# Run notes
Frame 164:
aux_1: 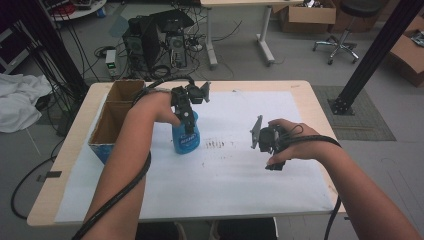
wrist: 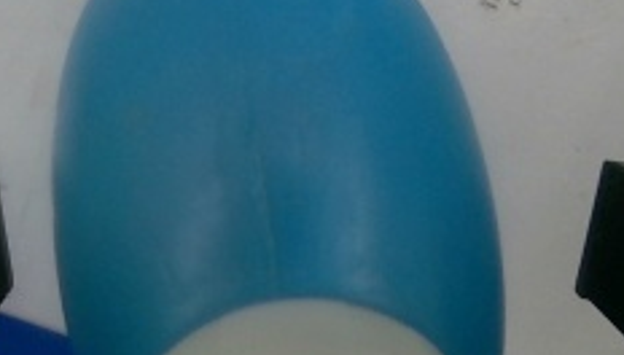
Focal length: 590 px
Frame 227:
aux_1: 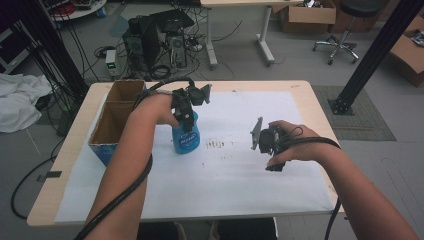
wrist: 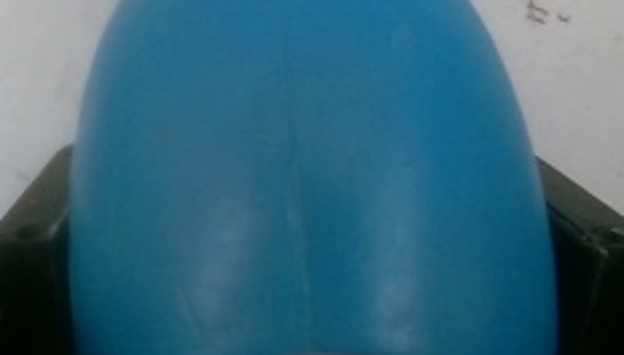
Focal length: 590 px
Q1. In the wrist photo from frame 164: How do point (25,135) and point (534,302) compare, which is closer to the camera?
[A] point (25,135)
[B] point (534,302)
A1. [A]

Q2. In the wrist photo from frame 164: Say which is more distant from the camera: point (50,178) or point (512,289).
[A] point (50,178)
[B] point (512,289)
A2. [B]

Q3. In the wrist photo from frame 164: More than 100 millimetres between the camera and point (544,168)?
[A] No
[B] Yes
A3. [B]

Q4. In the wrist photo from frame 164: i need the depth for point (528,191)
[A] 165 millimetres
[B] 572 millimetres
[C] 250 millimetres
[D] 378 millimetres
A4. [C]

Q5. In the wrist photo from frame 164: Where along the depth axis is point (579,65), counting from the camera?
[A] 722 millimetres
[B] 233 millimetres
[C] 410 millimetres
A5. [B]

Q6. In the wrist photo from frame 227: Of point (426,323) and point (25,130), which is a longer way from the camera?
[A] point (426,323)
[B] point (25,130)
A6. [B]

